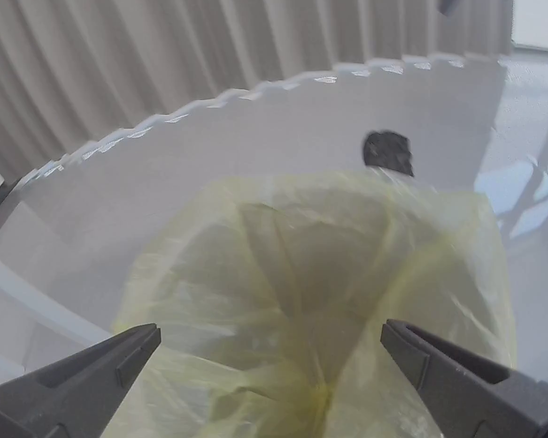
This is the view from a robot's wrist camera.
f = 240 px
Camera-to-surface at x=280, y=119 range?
83 centimeters

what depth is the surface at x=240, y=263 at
21 centimeters

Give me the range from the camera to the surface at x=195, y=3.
77 centimeters

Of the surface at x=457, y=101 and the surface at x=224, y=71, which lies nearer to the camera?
the surface at x=457, y=101

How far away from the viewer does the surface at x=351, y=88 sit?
91 centimeters

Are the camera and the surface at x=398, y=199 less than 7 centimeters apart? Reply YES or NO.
NO

